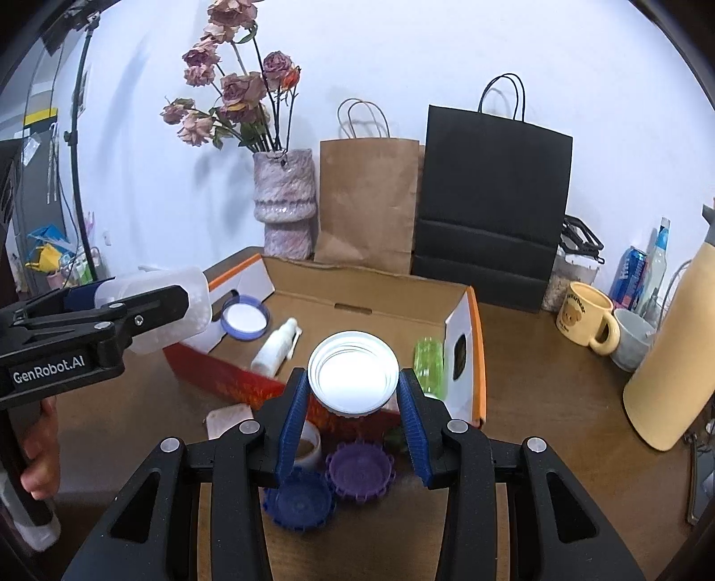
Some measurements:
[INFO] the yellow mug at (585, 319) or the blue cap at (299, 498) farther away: The yellow mug.
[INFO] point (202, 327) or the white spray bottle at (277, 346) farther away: The white spray bottle at (277, 346).
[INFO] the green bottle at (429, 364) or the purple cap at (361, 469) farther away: The green bottle.
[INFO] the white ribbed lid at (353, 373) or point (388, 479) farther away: Point (388, 479).
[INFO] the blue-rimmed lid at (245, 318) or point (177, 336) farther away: The blue-rimmed lid at (245, 318).
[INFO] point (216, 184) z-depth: 0.649 meters.
